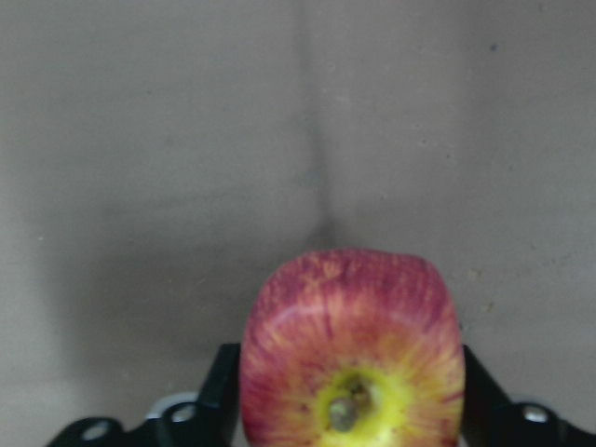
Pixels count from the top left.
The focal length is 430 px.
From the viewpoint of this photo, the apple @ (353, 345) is 4.4in away.
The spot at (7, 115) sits 7.5in from the camera.
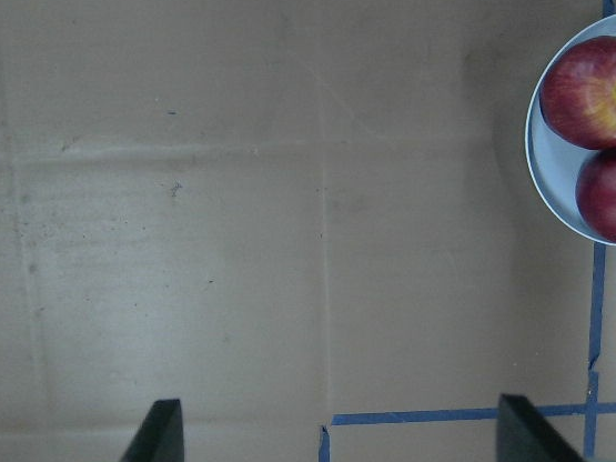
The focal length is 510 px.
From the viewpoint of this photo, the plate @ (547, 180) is 16.3in away.
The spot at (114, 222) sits 16.5in from the camera.
